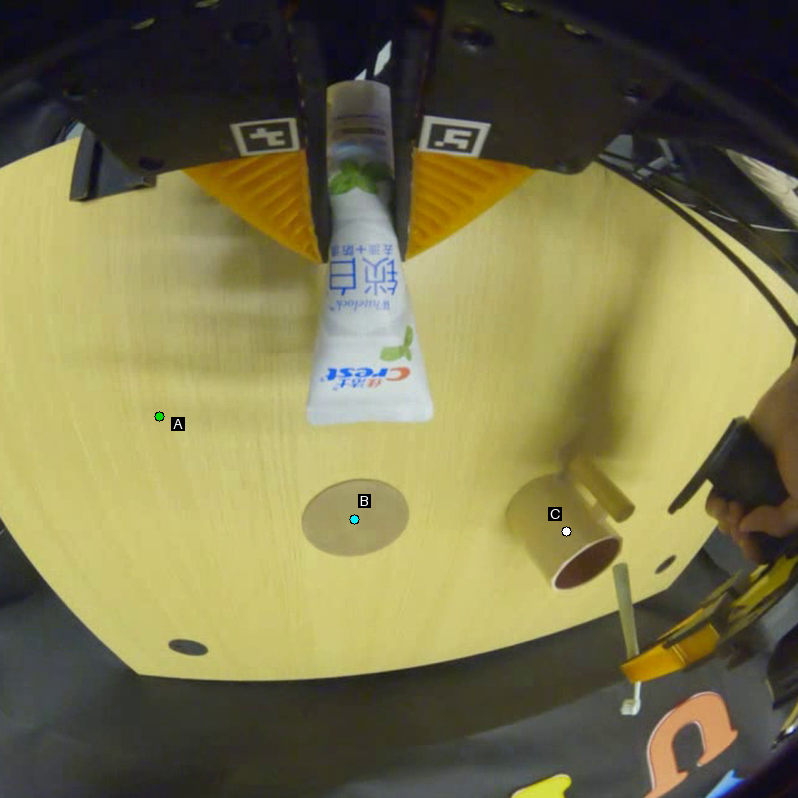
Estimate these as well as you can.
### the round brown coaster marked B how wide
I'd estimate 9.5 cm.

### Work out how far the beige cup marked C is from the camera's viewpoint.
Approximately 30.0 cm.

